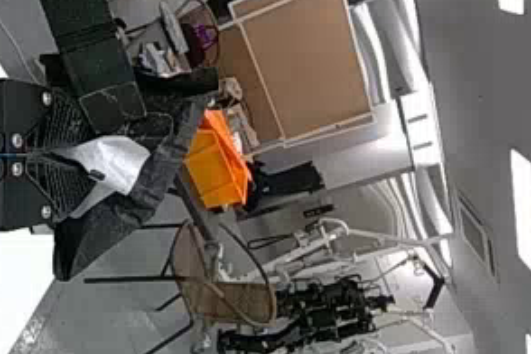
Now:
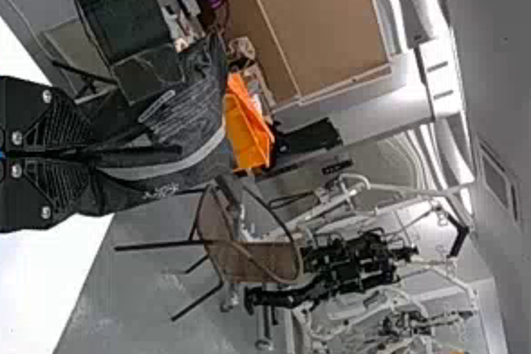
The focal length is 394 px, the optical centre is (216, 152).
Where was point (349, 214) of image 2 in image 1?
[328, 258]
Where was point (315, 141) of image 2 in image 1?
[298, 184]
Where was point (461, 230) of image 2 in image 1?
[437, 281]
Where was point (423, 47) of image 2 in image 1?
[404, 99]
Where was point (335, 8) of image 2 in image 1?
[321, 56]
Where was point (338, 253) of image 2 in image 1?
[314, 298]
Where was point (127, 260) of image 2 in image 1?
[96, 294]
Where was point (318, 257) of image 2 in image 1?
[295, 301]
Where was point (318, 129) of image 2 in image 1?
[302, 172]
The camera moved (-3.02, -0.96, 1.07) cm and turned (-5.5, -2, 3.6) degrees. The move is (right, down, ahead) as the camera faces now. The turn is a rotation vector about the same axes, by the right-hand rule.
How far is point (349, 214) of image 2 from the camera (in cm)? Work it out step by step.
In image 1: (328, 258)
Lens distortion: small
With the camera's turn undone = (328, 258) rotated by (5.5, 2, -3.6) degrees = (346, 212)
Shift in x = 346 - 349 = -3 px, too small to triangulate
Depth ≈ 434.9 cm
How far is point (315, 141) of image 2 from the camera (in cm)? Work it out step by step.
In image 1: (298, 184)
Lens distortion: small
With the camera's turn undone = (298, 184) rotated by (5.5, 2, -3.6) degrees = (313, 141)
Shift in x = 313 - 315 = -2 px, too small to triangulate
Depth ≈ 508.6 cm
